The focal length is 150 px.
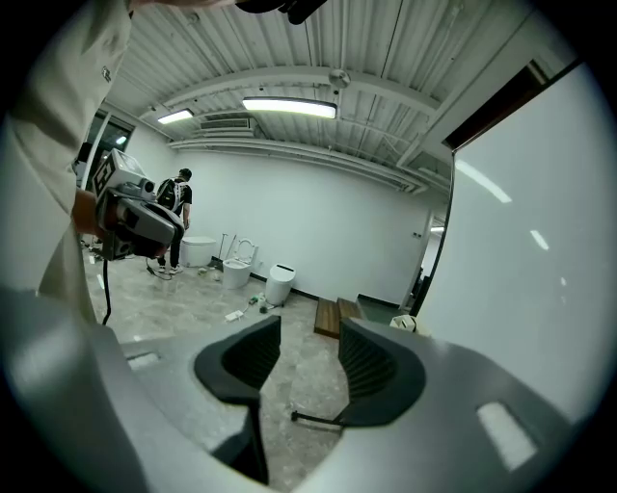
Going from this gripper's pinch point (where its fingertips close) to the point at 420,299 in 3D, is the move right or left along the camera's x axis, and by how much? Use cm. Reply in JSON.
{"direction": "right", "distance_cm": 43.9}

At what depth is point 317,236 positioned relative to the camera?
8.708 feet

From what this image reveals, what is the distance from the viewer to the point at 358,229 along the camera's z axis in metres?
2.58

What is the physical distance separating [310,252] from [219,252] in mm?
2010

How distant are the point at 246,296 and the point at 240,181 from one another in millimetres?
2326

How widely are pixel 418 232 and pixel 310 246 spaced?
7.048 ft

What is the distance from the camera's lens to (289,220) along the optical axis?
2698 millimetres

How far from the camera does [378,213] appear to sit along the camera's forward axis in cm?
253.0

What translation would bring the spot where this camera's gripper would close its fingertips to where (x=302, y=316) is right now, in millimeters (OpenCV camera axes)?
(-106, 1005, 1921)

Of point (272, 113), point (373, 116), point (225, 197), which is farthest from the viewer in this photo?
point (225, 197)

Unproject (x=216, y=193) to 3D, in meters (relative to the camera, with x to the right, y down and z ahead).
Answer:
(-2.116, -1.186, 2.858)

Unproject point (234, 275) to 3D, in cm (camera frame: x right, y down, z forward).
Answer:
(-116.3, 47.6, 208.0)

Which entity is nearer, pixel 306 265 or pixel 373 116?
pixel 373 116

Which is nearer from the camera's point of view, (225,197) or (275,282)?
(275,282)

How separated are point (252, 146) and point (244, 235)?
5.864 ft

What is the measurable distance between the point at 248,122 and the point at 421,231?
3.77 metres

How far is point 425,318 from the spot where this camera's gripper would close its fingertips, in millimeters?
554

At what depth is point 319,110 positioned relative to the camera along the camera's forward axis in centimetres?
127.5

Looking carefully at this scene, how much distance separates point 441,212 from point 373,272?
6.436 feet

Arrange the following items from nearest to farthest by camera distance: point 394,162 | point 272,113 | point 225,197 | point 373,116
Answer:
point 373,116, point 272,113, point 394,162, point 225,197

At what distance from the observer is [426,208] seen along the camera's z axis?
2.42 metres

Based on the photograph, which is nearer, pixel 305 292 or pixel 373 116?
pixel 373 116

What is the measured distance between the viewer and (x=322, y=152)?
7.065 feet

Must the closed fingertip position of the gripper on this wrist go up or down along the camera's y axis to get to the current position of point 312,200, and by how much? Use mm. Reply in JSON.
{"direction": "up", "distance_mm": 886}

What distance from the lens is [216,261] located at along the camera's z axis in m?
2.83

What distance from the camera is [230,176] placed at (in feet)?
9.24

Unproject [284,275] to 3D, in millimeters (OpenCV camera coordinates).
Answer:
(-385, 474, 2194)
